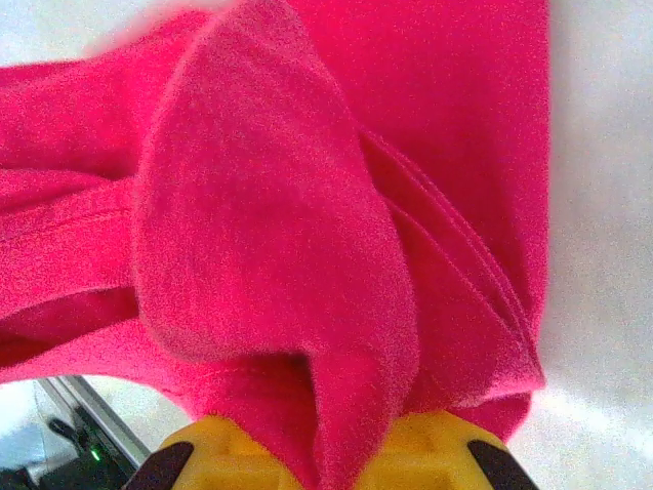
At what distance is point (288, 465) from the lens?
0.189ft

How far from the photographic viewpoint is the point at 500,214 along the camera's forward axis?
130mm

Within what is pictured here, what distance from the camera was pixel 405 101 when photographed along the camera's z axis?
0.141m

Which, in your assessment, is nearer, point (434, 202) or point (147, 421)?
point (434, 202)

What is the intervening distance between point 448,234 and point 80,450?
57.6cm

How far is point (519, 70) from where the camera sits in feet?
0.401

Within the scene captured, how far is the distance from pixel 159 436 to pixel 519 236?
1.185 feet

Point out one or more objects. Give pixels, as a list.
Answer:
- t-shirt (276,235)

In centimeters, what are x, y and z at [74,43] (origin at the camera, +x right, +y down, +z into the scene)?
(-20.6, -16.5, 32.5)

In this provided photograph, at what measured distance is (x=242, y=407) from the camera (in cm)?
7.5

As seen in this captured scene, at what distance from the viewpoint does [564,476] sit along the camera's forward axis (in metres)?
0.138

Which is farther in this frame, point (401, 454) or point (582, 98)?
point (582, 98)

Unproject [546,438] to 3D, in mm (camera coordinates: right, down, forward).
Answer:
(77, 67, 139)

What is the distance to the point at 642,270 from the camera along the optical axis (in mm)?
114

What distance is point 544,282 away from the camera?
0.424ft

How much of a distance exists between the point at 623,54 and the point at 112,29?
0.306 m

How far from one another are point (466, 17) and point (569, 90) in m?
0.039

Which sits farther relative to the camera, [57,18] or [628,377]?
[57,18]
